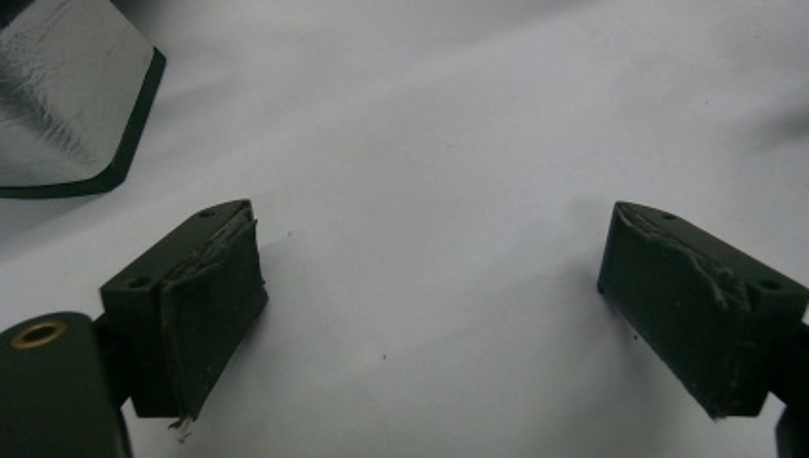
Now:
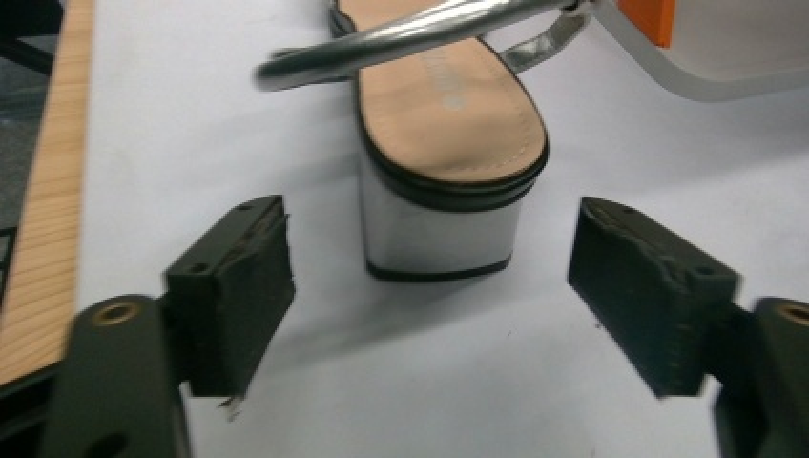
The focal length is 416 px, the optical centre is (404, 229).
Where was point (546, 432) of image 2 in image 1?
[328, 340]
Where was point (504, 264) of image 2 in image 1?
moved
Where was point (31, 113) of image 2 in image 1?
out of view
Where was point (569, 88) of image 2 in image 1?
out of view
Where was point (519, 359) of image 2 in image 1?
[301, 259]
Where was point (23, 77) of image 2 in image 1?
out of view
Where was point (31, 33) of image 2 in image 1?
out of view
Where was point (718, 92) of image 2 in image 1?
out of view
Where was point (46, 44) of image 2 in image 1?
out of view
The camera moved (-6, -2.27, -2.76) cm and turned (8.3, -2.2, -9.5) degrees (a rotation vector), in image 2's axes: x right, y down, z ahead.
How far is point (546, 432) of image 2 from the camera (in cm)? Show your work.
Match in image 1: (328, 340)
Lens distortion: small
Without the rotation = (328, 340) rotated by (-8.3, 2.2, 9.5) degrees = (318, 393)
Shift in x = 318 - 546 = -228 px
Pixels from centre = 318 - 404 = -86 px
Depth = (focal length * move right - pixels from centre * move ahead) / shift = (416 * (-6) - (-86) * (-2.76)) / (-228) = (-2496 - 237.36) / (-228) = -2733.36 / (-228) = 12.0 cm
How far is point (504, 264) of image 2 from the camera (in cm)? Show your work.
Match in image 1: it moved, so can't triangulate
Estimated depth: about 14.6 cm
